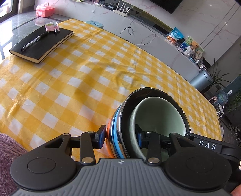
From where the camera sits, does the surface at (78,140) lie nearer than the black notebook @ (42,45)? Yep
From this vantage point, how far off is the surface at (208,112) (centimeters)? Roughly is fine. It's roughly 56 centimeters from the lens.
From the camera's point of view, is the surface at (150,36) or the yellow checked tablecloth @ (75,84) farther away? Probably the surface at (150,36).
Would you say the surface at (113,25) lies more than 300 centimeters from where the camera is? Nope
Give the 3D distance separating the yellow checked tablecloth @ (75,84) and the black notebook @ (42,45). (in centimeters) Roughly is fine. About 18 centimeters, straight-line.
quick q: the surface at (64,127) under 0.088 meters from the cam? Nope
